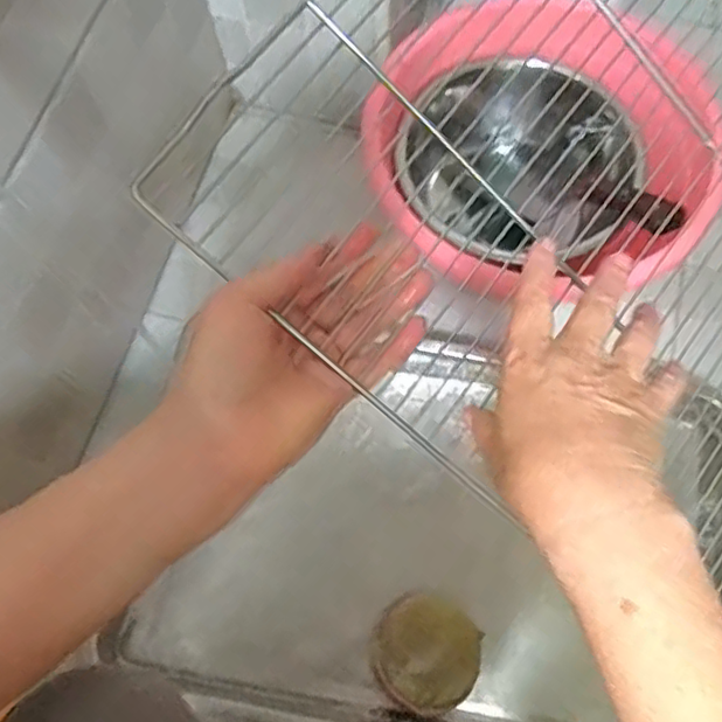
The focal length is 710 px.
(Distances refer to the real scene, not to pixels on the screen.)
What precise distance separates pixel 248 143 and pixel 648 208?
0.506 meters

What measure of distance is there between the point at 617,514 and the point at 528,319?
0.358 feet

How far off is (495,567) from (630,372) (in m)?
0.433

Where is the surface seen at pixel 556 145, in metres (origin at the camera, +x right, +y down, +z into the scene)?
(0.225, -0.247, 0.806)

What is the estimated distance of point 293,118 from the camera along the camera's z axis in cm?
95.5

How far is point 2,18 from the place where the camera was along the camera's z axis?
502 mm

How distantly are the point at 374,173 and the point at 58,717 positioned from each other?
59.5 centimetres

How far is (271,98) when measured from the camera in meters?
0.919

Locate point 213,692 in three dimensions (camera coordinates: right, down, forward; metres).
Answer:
(-0.131, 0.295, 0.635)

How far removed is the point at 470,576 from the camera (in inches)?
27.71

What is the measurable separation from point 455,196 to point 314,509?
38.8 centimetres

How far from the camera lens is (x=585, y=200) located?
2.529 feet

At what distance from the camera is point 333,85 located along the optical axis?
962 millimetres

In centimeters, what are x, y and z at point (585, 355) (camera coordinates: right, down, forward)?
(10.3, -0.2, 32.0)

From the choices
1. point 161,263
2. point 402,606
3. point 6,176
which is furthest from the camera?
point 161,263

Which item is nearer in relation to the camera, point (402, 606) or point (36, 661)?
point (36, 661)

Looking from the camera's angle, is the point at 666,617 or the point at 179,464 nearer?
the point at 666,617

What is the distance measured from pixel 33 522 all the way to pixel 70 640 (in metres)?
0.057

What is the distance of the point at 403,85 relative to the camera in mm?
759

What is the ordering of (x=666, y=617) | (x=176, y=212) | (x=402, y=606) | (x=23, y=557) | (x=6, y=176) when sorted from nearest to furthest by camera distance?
1. (x=666, y=617)
2. (x=23, y=557)
3. (x=6, y=176)
4. (x=402, y=606)
5. (x=176, y=212)

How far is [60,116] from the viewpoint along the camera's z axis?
0.588 meters

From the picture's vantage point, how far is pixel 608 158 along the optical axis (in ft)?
2.566

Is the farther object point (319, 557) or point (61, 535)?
point (319, 557)
